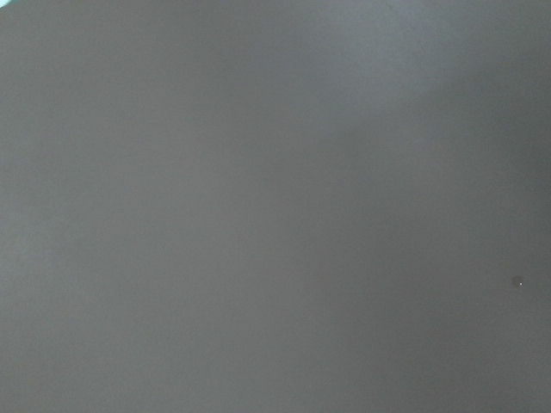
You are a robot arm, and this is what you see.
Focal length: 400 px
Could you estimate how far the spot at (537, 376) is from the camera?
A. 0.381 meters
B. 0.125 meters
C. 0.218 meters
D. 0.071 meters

A.

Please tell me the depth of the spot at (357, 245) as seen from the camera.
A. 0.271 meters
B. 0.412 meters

B.

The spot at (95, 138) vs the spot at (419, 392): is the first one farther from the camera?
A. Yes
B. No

A.

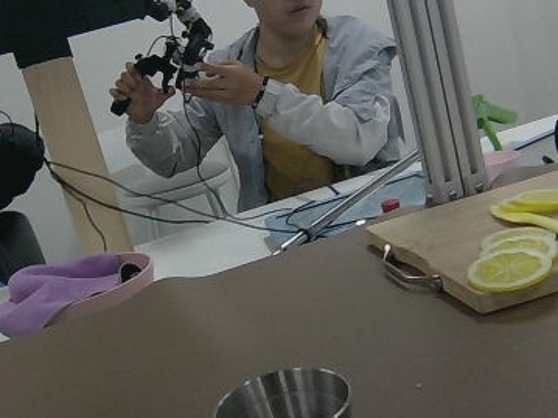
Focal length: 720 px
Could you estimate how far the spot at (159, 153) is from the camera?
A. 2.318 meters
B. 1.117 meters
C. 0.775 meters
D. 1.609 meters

D.

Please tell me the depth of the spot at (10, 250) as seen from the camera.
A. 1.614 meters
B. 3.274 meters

A.

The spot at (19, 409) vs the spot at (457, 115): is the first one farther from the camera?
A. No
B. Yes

A.

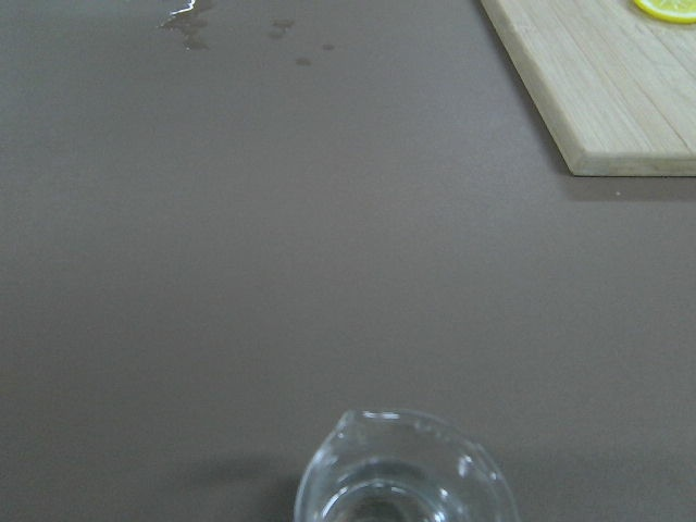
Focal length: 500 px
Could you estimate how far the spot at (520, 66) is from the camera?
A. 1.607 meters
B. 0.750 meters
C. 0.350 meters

C.

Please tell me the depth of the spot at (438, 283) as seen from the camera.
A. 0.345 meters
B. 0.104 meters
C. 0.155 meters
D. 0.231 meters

D.

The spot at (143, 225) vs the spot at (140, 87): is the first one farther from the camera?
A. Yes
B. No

B.

